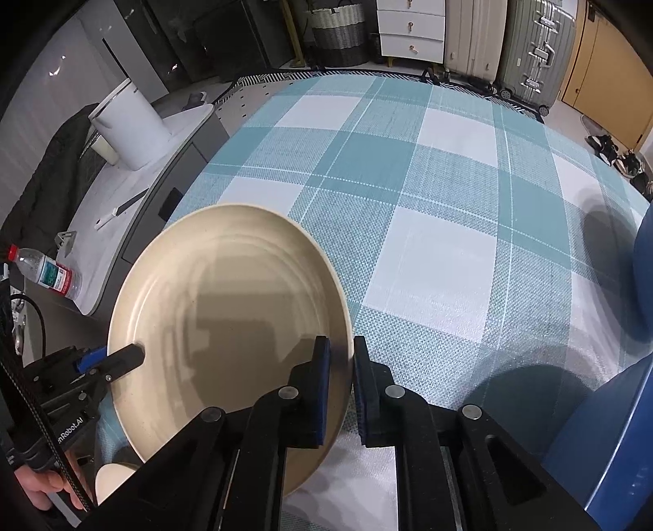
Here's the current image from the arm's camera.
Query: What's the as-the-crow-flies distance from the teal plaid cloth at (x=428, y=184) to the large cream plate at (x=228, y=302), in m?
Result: 0.170 meters
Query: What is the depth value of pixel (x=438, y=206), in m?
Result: 0.164 meters
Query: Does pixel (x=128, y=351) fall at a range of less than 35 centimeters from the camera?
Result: Yes
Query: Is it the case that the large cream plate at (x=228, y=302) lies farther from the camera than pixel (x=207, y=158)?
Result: No
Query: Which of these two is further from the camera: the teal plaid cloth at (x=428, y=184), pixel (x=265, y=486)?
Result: The teal plaid cloth at (x=428, y=184)
